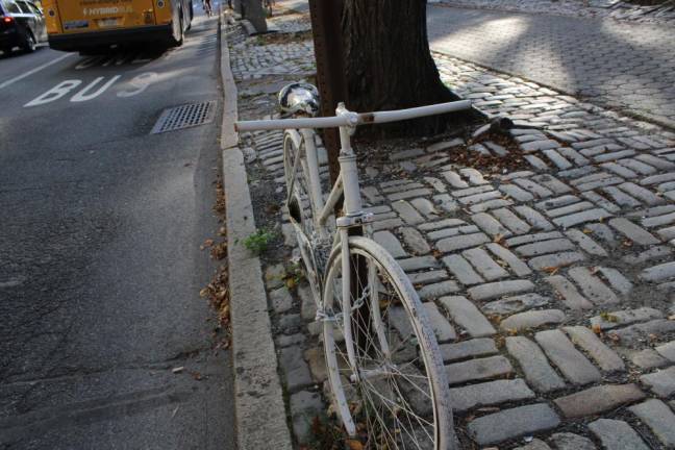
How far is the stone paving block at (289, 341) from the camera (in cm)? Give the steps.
Edge pixels: (275, 342), (306, 337)
True size ≈ 16.2 cm
Size in the image = √((306 − 275)² + (342 − 337)²) = 31 px
Focal length ≈ 590 px
Distance = focal length × true size / size in the image = 590 × 16.2 / 31 = 308.3 cm
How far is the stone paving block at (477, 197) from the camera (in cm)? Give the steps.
Edge pixels: (460, 202), (501, 192)
True size ≈ 31.5 cm
Size in the image = √((501 − 460)² + (202 − 192)²) = 42 px
Distance = focal length × true size / size in the image = 590 × 31.5 / 42 = 442.5 cm
